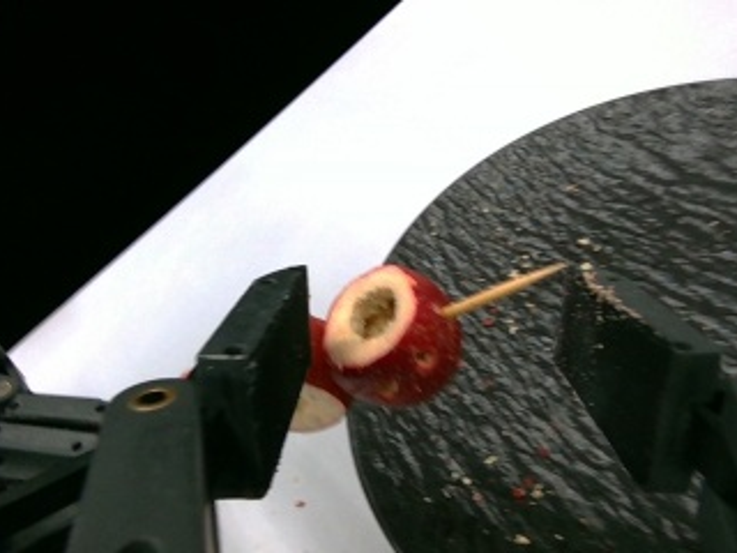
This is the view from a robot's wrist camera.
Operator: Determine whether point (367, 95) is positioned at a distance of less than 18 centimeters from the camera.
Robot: No
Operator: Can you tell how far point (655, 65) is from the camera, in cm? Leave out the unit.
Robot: 24.7
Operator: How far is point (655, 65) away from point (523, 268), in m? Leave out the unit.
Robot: 0.145
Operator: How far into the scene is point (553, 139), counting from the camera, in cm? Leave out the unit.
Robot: 21.8
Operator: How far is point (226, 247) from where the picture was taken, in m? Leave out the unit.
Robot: 0.376
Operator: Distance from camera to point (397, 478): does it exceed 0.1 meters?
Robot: Yes
